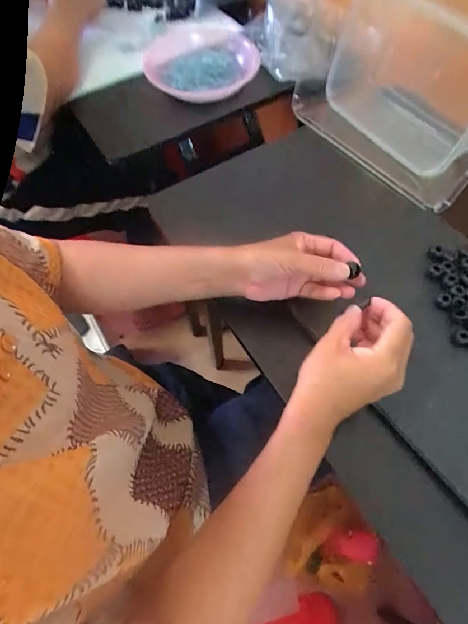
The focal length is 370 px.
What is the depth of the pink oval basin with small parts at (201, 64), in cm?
67.1
